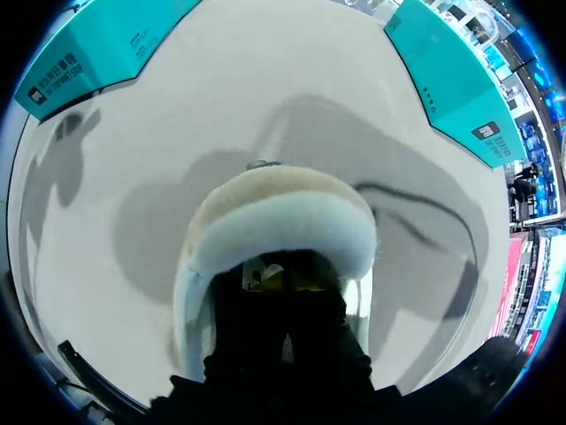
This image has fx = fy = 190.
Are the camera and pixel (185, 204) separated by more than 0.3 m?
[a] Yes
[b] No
[b] No
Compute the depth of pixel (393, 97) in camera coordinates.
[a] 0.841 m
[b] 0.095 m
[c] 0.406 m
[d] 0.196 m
[d] 0.196 m
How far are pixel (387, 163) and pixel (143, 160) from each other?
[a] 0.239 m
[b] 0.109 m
[a] 0.239 m
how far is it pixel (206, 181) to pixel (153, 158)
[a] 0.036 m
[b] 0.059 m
[b] 0.059 m
